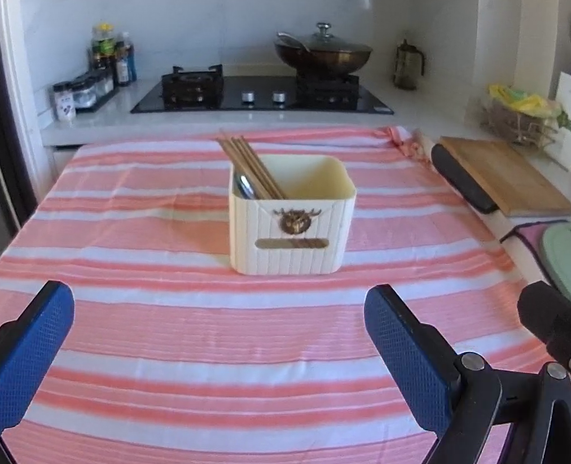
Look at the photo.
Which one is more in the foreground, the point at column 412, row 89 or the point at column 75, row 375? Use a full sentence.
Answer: Between the point at column 412, row 89 and the point at column 75, row 375, the lens is nearest to the point at column 75, row 375.
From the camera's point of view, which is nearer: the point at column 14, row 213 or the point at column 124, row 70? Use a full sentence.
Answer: Checking the point at column 14, row 213 against the point at column 124, row 70, the one with less depth is the point at column 14, row 213.
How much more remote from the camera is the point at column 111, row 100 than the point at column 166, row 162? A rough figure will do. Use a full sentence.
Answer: Compared with the point at column 166, row 162, the point at column 111, row 100 is farther from the lens by 0.23 m.
